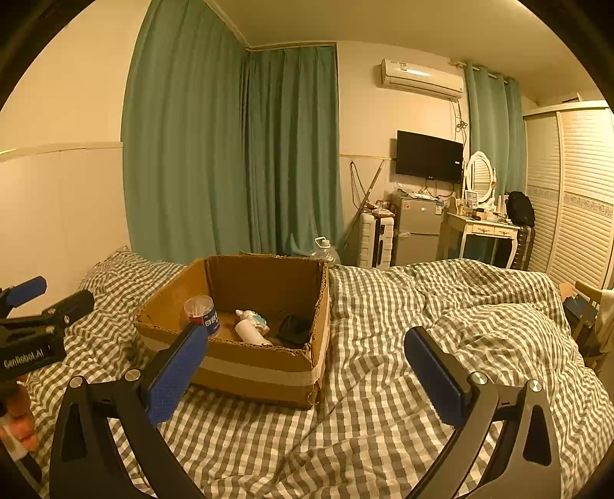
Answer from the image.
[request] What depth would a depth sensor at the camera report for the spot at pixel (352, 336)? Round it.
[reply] 0.4m
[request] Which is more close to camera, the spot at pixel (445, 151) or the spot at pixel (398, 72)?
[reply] the spot at pixel (398, 72)
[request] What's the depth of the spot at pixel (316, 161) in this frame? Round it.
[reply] 2.1m
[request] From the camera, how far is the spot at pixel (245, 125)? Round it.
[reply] 2.0m
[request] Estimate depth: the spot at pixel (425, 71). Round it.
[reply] 1.5m
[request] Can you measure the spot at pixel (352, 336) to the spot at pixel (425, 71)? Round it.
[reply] 2.5m
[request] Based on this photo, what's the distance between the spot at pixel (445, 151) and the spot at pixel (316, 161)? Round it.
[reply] 1.3m
